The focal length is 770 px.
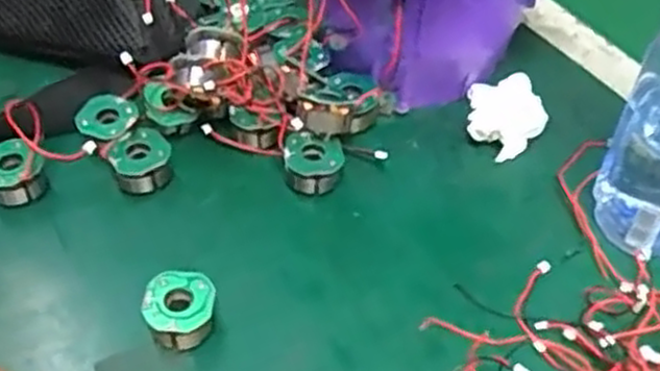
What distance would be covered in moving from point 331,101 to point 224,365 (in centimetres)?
14.5

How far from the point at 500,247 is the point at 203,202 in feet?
0.51

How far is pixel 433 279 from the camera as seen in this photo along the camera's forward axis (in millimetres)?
384

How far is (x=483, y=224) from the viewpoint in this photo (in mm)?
406

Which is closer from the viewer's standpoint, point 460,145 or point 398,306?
point 398,306

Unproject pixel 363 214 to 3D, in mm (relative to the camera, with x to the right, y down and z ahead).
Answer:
(17, 15, 406)

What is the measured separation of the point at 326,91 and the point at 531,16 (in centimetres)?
19.1

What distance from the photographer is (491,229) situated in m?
0.40

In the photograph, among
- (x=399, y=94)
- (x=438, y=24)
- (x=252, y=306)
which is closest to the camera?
(x=252, y=306)

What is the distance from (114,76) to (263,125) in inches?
3.89

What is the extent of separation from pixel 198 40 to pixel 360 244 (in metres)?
0.14

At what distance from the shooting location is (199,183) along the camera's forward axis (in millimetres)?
417

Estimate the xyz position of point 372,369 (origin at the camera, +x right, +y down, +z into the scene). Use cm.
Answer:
(1.9, 8.3, 35.0)

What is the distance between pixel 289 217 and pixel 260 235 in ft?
0.06

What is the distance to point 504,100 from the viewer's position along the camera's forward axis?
17.25 inches

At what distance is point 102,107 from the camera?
1.363 ft

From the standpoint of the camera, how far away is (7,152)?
393 mm

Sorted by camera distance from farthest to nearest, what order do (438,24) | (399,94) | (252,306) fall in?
(399,94) → (438,24) → (252,306)

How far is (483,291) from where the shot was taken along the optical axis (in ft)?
1.24

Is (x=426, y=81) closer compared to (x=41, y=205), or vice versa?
(x=41, y=205)

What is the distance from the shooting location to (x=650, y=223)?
1.232 ft

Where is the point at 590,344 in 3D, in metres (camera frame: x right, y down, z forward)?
(0.115, 0.071, 0.349)
